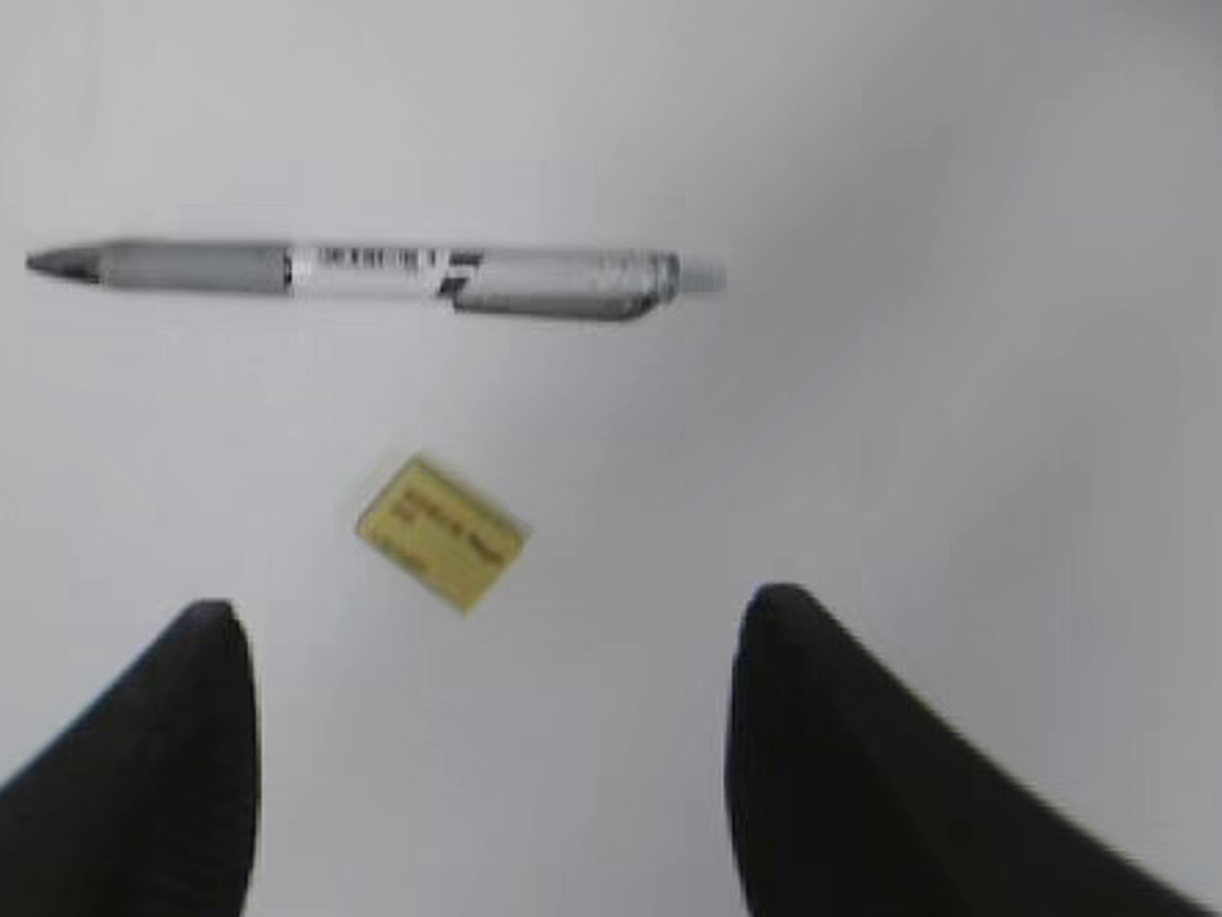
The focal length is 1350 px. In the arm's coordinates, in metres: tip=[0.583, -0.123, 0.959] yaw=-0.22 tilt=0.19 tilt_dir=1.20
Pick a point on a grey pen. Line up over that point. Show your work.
Grey pen: at (375, 271)
Spot straight below the gripper: (460, 335)
Offset right in the picture ≈ -0.018 m
Offset up in the picture ≈ 0.015 m
Picture right, in the arm's axes = (cos(yaw), sin(yaw)) = (cos(-0.22), sin(-0.22)) = (0.976, -0.218)
Picture up, in the arm's axes = (-sin(yaw), cos(yaw)) = (0.218, 0.976)
Move = offset right × picture right + offset up × picture up = -0.018 × (0.976, -0.218) + 0.015 × (0.218, 0.976) = (-0.014, 0.019) m
Goal = tip + move = (0.583, -0.123) + (-0.014, 0.019) = (0.569, -0.104) m
Length of the move = √((-0.014)² + 0.019²) = 0.024 m
Lined up before the move (within 0.02 m)? 0.024 ≥ 0.02, so no
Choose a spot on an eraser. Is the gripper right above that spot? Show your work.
Eraser: at (447, 535)
Spot straight below the gripper: (460, 335)
Offset right in the picture ≈ -0.003 m
Offset up in the picture ≈ -0.043 m
Picture right, in the arm's axes = (cos(yaw), sin(yaw)) = (cos(-0.22), sin(-0.22)) = (0.976, -0.218)
Picture up, in the arm's axes = (-sin(yaw), cos(yaw)) = (0.218, 0.976)
Move = offset right × picture right + offset up × picture up = -0.003 × (0.976, -0.218) + (-0.043) × (0.218, 0.976) = (-0.012, -0.041) m
Goal = tip + move = (0.583, -0.123) + (-0.012, -0.041) = (0.571, -0.164) m
Length of the move = √((-0.012)² + (-0.041)²) = 0.043 m
Lined up (within 0.02 m)? 0.043 ≥ 0.02, so no
